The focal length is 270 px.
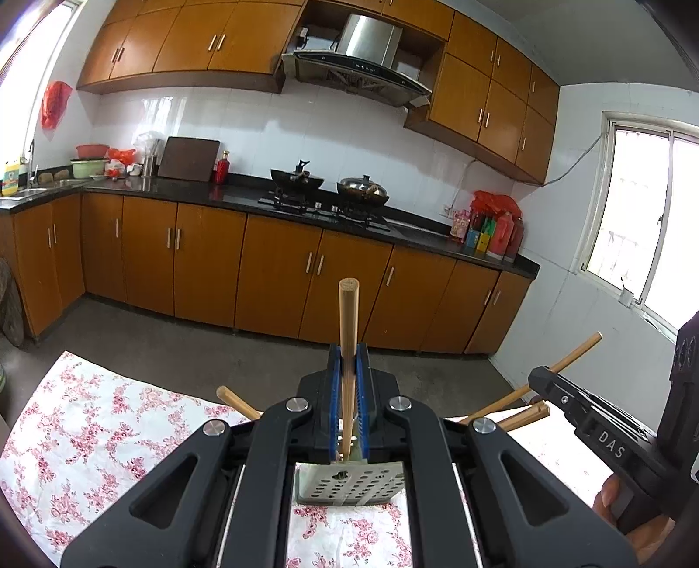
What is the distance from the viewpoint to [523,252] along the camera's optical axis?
1.780 m

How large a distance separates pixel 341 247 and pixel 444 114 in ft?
3.358

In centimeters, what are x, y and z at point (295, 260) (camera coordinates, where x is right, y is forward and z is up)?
(-26.3, 131.5, 11.5)

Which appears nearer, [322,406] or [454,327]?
[322,406]

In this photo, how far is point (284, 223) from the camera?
1229 mm

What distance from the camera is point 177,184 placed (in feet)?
4.208

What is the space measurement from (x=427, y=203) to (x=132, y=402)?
1.994 meters

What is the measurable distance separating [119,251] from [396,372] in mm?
1784

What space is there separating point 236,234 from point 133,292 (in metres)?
0.769

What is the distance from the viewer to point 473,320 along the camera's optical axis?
1.678m

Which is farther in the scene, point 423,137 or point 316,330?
point 423,137

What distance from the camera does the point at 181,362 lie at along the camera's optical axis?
3.648 feet

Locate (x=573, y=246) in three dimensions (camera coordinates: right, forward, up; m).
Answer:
(1.494, 1.316, 0.250)

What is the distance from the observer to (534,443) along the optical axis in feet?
1.336

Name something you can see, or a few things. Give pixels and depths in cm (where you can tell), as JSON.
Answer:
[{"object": "sink", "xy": [26, 192]}, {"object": "upright wooden chopstick", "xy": [348, 332], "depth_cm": 10.3}, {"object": "floral tablecloth", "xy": [88, 441]}, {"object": "perforated metal utensil holder", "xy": [350, 483], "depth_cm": 22.4}]

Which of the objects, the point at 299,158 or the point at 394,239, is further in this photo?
the point at 299,158

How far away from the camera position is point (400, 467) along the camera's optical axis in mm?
214

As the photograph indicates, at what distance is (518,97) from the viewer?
126.9 cm
